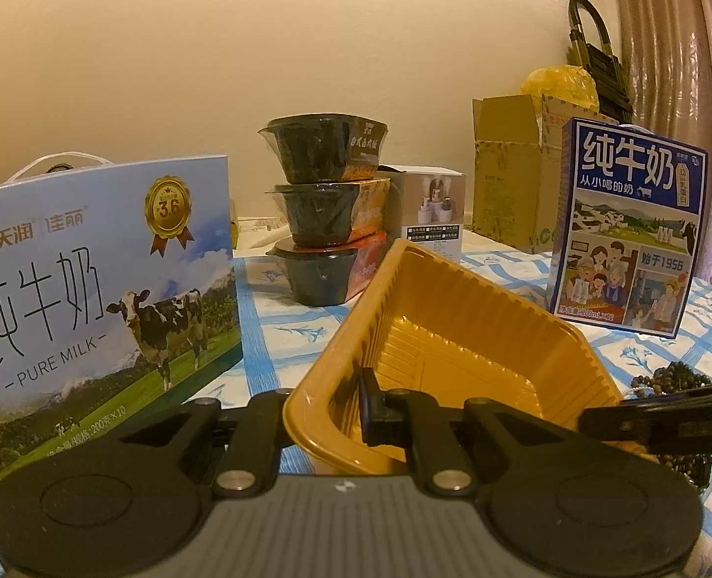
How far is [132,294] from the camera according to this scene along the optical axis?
219 mm

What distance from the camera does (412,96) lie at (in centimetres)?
111.3

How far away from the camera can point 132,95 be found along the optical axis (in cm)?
81.2

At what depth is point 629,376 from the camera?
31.0cm

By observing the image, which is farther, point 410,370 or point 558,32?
point 558,32

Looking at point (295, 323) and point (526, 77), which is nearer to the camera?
point (295, 323)

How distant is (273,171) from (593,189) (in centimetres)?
88.8

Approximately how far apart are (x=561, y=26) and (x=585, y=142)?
1.496 metres

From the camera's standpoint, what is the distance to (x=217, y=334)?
1.018 ft

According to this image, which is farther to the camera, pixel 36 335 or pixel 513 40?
pixel 513 40

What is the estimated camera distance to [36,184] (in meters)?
0.139

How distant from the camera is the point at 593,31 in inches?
50.46

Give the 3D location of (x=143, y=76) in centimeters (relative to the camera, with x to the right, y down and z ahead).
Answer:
(-61.2, -61.9, 80.5)

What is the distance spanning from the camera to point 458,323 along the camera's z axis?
1.072 feet

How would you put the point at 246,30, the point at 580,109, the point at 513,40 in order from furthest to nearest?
1. the point at 513,40
2. the point at 246,30
3. the point at 580,109

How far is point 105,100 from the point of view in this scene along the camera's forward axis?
783 mm

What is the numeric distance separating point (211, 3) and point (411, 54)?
680 millimetres

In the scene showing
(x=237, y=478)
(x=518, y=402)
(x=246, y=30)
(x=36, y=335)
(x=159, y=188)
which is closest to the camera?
(x=237, y=478)

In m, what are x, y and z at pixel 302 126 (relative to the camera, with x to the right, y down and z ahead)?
(-0.064, -0.196, 0.410)

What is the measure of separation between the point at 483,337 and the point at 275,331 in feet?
0.748

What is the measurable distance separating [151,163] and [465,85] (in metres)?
1.268

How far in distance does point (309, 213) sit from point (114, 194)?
0.286 metres

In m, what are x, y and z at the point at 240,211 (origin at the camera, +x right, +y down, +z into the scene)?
(-0.345, -0.232, 1.048)
